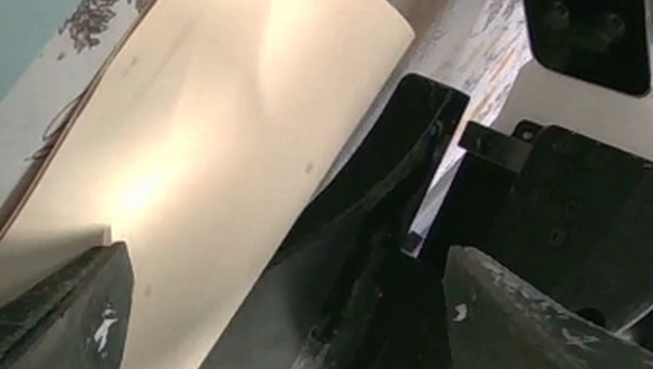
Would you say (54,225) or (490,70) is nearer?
(54,225)

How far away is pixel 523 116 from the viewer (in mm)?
248

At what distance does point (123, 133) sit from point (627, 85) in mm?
154

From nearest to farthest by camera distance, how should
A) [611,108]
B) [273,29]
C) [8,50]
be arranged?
[8,50], [273,29], [611,108]

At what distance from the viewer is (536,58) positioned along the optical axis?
9.83 inches

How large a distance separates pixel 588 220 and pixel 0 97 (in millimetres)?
157

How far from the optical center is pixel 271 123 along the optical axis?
6.59 inches

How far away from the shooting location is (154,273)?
165mm

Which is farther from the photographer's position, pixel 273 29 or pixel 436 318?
pixel 436 318

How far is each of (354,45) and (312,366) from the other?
10.1 centimetres

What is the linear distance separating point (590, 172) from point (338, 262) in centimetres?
7.0

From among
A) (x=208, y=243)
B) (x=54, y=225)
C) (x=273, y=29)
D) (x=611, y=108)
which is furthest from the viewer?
(x=611, y=108)

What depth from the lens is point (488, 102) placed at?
1.582 ft

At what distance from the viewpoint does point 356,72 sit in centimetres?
18.6

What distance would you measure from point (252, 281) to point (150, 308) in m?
0.038

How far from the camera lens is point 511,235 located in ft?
0.736

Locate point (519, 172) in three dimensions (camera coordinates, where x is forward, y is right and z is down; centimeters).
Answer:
(23.6, 5.4, -0.4)

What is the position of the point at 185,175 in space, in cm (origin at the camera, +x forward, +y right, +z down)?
(15.2, -2.6, -0.2)

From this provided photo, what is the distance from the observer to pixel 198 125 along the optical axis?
0.477ft

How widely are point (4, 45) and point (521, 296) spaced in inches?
2.89

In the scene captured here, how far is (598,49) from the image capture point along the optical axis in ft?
0.751

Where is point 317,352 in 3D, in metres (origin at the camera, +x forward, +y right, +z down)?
(0.236, -0.003, 0.047)
